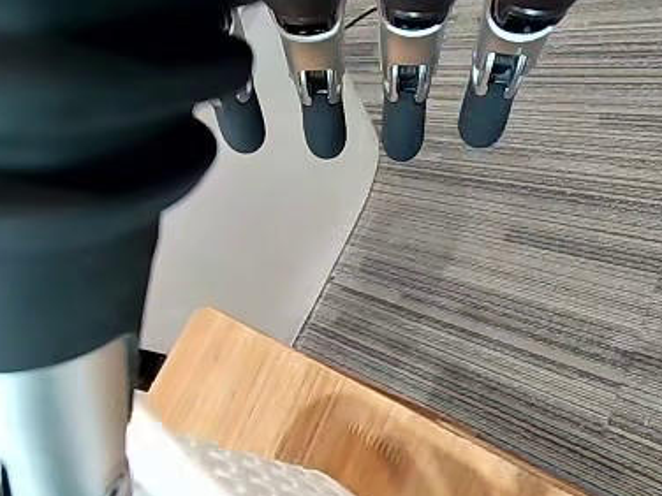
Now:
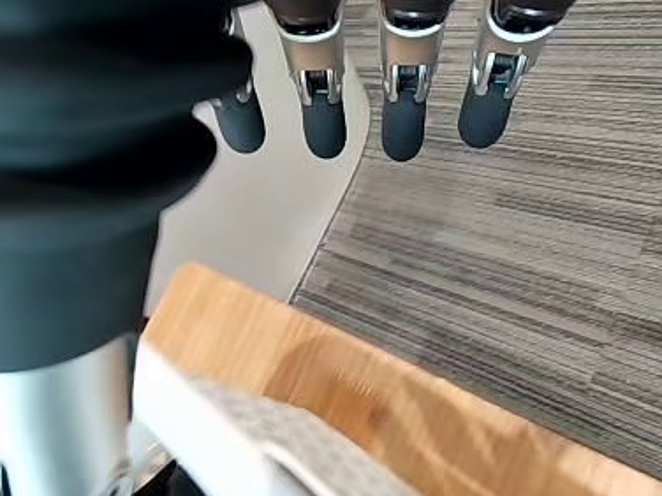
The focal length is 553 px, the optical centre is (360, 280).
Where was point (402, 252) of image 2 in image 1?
[412, 286]
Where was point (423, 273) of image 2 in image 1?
[433, 308]
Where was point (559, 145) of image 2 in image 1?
[568, 181]
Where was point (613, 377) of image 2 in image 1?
[631, 419]
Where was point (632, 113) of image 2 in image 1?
[642, 151]
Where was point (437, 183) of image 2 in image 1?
[447, 218]
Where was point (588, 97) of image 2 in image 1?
[596, 135]
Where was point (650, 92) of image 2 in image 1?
[659, 130]
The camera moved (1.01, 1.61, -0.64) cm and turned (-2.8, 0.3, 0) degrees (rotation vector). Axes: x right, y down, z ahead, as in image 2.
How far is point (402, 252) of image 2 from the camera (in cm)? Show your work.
Match in image 1: (412, 286)
Lens distortion: small
Corrected for the turn = (412, 286) rotated by (2.8, -0.3, 0) degrees = (409, 259)
Shift in x = 409 - 402 = 7 px, too small to triangulate
Estimated depth: about 96.8 cm
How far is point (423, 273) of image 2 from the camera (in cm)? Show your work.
Match in image 1: (433, 308)
Lens distortion: small
Corrected for the turn = (433, 308) rotated by (2.8, -0.3, 0) degrees = (430, 281)
Shift in y = 281 - 273 = 8 px, too small to triangulate
Estimated depth: about 93.0 cm
